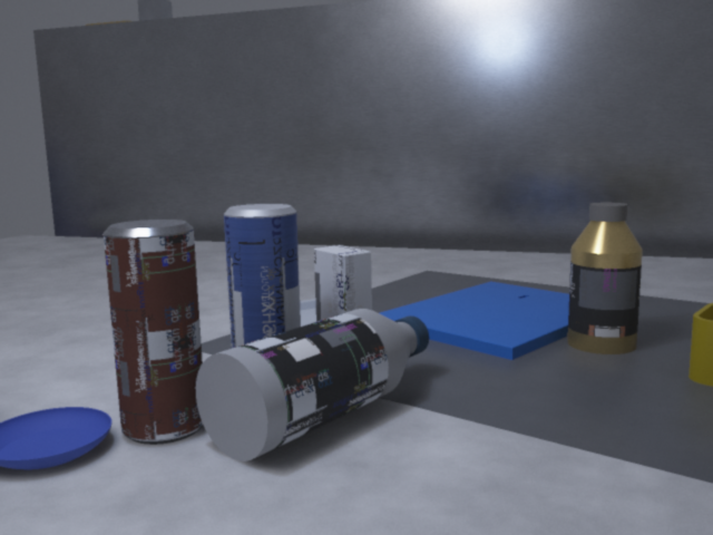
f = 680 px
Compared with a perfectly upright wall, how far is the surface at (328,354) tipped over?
41°
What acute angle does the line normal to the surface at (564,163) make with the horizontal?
0°
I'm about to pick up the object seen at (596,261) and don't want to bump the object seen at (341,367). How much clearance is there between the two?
0.148 m
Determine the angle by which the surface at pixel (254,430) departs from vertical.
0°
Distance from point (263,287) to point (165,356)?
0.099 m
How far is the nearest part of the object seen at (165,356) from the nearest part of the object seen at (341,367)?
0.011 m
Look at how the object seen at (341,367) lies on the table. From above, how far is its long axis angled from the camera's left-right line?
50°
